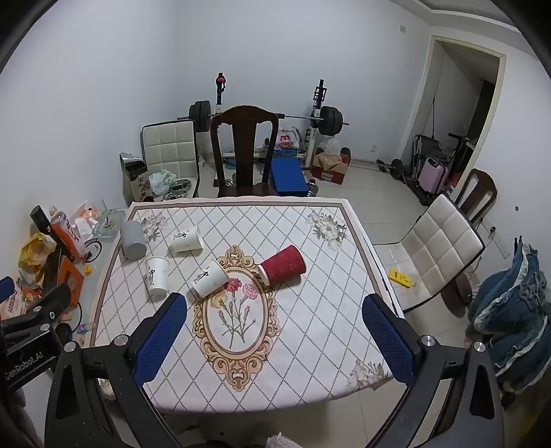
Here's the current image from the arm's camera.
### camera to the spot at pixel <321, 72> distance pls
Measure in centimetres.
182.7 cm.

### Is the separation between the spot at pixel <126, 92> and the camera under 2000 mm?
Yes.

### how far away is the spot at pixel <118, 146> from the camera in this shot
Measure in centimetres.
93.9 cm.

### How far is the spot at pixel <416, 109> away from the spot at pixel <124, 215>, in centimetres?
340.9 cm.

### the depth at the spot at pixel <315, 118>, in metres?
1.949 m.

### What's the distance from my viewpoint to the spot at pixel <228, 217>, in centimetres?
75.3 cm.

